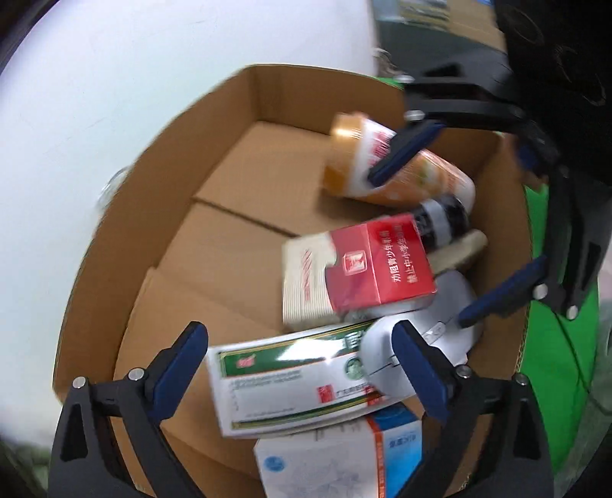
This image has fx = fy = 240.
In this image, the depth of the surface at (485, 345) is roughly 11.9 centimetres.
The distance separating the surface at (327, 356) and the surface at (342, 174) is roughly 14.2 centimetres.
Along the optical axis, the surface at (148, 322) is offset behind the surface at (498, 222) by 5.4 centimetres.
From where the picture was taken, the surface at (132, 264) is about 20.3 centimetres away.
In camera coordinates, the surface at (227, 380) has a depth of 13.3 centimetres.
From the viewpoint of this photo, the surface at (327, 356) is 14.0 centimetres away.
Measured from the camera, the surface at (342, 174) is 18.8 centimetres away.
